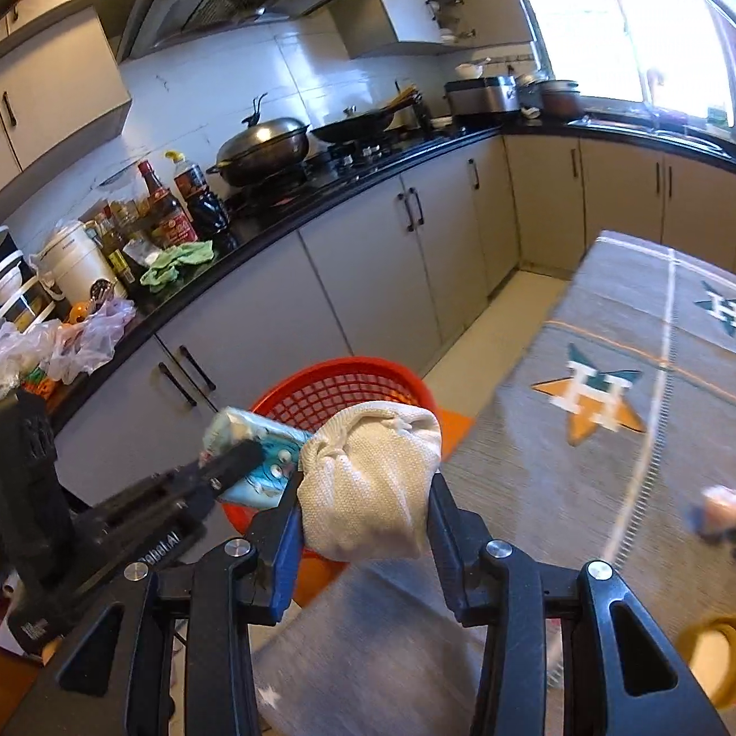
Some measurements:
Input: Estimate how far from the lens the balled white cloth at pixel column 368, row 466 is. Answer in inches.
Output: 4.2 inches.
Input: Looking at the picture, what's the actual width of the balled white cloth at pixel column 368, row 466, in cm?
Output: 3.9 centimeters, roughly.
